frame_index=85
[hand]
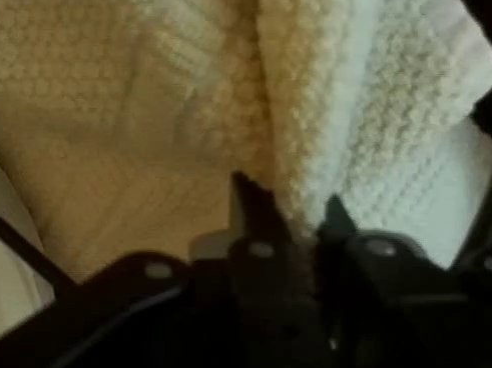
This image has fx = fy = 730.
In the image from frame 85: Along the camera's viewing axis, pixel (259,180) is 16.1cm out.
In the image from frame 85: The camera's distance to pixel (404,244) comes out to 13.5cm.
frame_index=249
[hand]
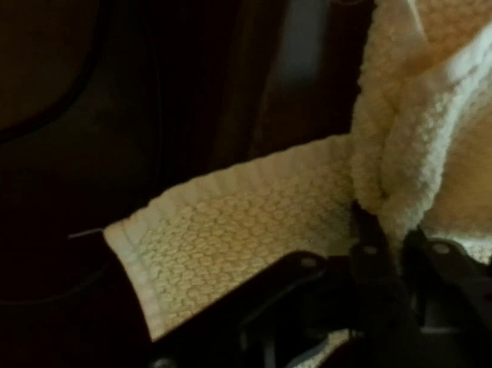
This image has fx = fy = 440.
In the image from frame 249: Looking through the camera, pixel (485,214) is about 13.7cm away.
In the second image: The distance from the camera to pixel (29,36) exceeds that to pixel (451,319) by 13.0cm.
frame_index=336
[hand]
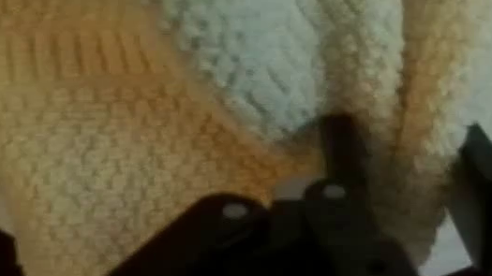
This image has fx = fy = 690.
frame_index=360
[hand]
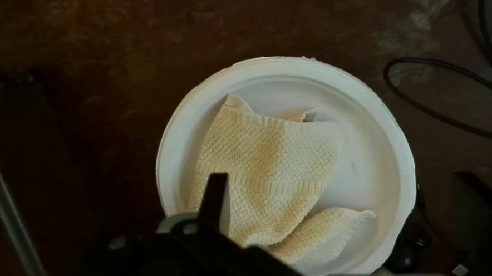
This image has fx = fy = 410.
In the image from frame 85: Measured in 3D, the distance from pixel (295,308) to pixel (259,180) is 5.8cm.
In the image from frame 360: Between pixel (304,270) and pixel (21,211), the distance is 27.4cm.
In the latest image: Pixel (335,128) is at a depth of 37.1cm.
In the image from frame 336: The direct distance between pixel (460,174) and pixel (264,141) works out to 4.6cm.
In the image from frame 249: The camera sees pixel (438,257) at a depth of 11.8cm.
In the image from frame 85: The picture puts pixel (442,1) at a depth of 15.2cm.
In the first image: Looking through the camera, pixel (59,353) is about 9.8cm away.
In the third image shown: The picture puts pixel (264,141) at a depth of 16.3cm.
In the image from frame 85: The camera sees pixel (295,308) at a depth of 10.6cm.
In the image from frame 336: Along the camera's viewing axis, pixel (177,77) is 16.3cm out.
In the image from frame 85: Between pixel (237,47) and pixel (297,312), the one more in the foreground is pixel (297,312).
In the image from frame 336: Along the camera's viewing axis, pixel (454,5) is 15.8cm out.
